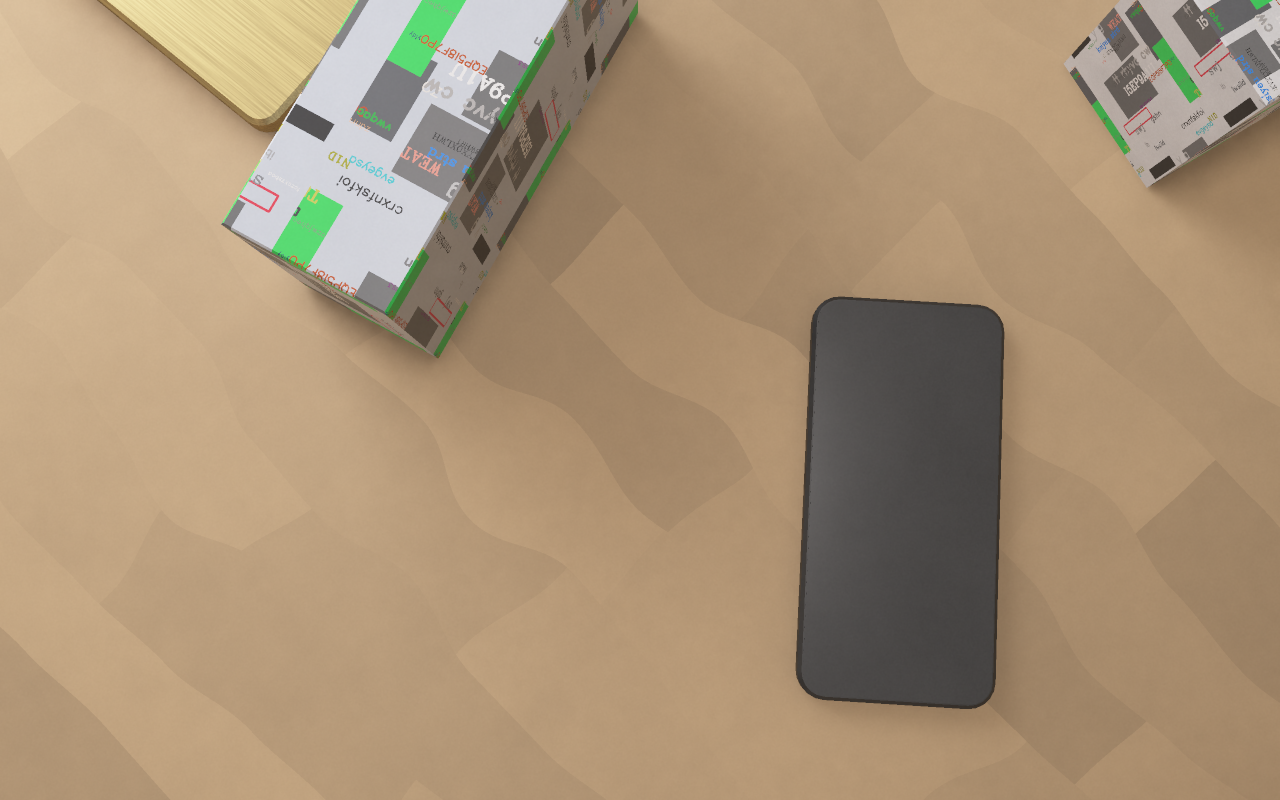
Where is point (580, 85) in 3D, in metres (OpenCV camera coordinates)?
(-0.024, -0.126, 0.453)

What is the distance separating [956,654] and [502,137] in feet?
0.855

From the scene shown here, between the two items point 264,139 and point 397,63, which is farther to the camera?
point 264,139

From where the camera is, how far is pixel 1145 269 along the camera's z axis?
468mm

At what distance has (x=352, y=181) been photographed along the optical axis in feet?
1.231

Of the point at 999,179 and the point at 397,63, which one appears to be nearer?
the point at 397,63

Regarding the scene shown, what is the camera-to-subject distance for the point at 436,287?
0.409m

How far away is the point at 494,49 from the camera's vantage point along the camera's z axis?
1.248ft

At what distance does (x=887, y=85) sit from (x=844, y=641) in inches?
9.09

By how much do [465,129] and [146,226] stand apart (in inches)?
6.94

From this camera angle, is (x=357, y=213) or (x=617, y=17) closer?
(x=357, y=213)

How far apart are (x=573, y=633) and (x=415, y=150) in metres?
0.197

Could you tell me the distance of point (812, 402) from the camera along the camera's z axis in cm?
45.4

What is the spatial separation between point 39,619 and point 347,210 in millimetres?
223

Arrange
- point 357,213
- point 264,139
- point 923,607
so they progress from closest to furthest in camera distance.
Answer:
point 357,213, point 923,607, point 264,139

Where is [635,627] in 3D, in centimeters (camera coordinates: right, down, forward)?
(-0.2, 9.1, 45.2)

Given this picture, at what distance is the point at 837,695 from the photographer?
17.34 inches

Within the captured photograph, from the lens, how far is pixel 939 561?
446mm

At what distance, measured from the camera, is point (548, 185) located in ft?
1.553

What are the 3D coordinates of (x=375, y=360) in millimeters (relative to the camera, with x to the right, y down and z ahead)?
(-109, -16, 465)

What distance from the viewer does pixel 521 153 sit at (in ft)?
1.389

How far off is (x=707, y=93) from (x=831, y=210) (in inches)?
2.84

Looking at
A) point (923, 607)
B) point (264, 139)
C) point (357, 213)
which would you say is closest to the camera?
point (357, 213)
